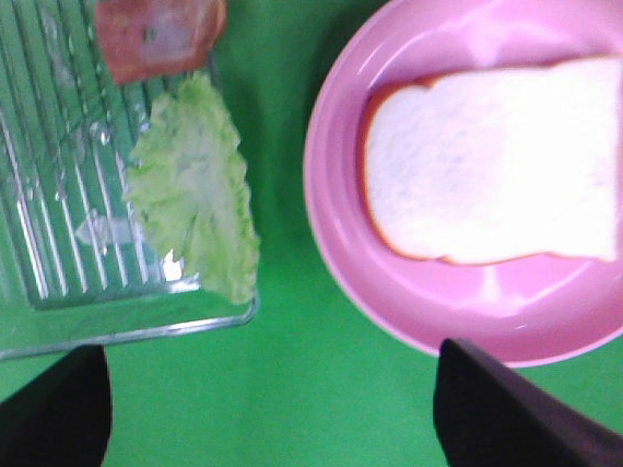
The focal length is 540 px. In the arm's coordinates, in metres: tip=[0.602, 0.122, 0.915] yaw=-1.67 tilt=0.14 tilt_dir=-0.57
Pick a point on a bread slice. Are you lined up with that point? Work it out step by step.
Bread slice: at (488, 166)
Where the gripper would land: (249, 254)
Gap right in the image ~ 0.120 m
Gap up in the image ~ 0.032 m
Image right, in the arm's axes = (cos(yaw), sin(yaw)) = (cos(-1.67), sin(-1.67)) = (-0.099, -0.995)
Image up, in the arm's axes = (-sin(yaw), cos(yaw)) = (0.995, -0.099)
Move = gap right * image right + gap up * image up = 0.120 * (-0.099, -0.995) + 0.032 * (0.995, -0.099) = (0.020, -0.123) m
New position = tip + move = (0.602, 0.122) + (0.020, -0.123) = (0.622, -0.001) m
Length of the move = sqrt(0.020**2 + (-0.123)**2) = 0.125 m
Lined up (within 0.02 m)? 0.125 >= 0.02, so no
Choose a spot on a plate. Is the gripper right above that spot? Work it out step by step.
Plate: at (539, 308)
Where the gripper would land: (249, 254)
Gap right in the image ~ 0.164 m
Gap up in the image ~ -0.047 m
Image right, in the arm's axes = (cos(yaw), sin(yaw)) = (cos(-1.67), sin(-1.67)) = (-0.099, -0.995)
Image up, in the arm's axes = (-sin(yaw), cos(yaw)) = (0.995, -0.099)
Move = gap right * image right + gap up * image up = 0.164 * (-0.099, -0.995) + (-0.047) * (0.995, -0.099) = (-0.063, -0.159) m
New position = tip + move = (0.602, 0.122) + (-0.063, -0.159) = (0.539, -0.037) m
Length of the move = sqrt((-0.063)**2 + (-0.159)**2) = 0.171 m
Lined up (within 0.02 m)? 0.171 >= 0.02, so no
